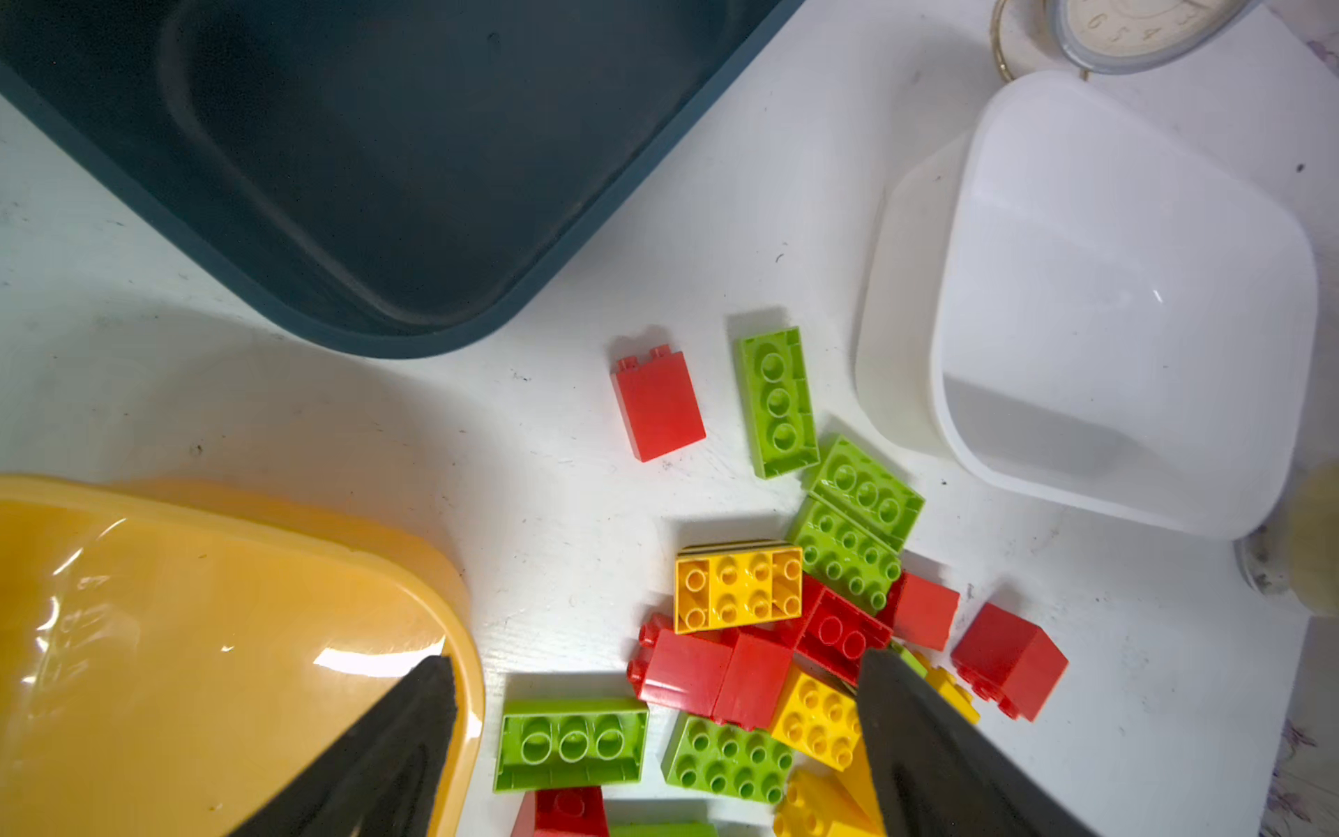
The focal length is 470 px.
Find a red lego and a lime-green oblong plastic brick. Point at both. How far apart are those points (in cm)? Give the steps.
Red lego: at (1011, 664), depth ≈ 25.0 cm
Lime-green oblong plastic brick: at (774, 381), depth ≈ 22.4 cm
Offset in the image plane ≈ 19.2 cm
Depth offset = 25.0 − 22.4 = 2.6 cm
Total distance = √(offset in the image plane² + depth offset²) = √(19.2² + 2.6²) = 19.4 cm
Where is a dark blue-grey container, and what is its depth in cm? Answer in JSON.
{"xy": [383, 158], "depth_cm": 18.3}
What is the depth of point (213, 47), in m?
0.167
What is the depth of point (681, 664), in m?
0.215
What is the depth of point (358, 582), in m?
0.185
